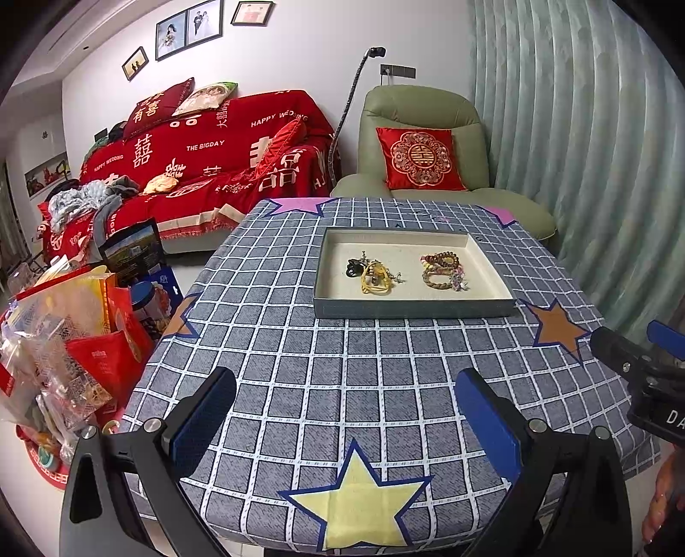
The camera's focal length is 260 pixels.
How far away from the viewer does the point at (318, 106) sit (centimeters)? I'd estimate 152.0 centimeters.
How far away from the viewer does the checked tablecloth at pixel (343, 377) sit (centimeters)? I'd estimate 28.0 centimeters.
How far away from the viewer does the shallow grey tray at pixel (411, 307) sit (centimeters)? I'd estimate 33.2 centimeters.
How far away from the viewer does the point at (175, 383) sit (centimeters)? I'd estimate 25.7 centimeters.
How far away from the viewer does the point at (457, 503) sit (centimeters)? I'd estimate 16.2 centimeters.
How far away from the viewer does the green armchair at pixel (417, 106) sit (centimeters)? I'd estimate 118.8 centimeters.
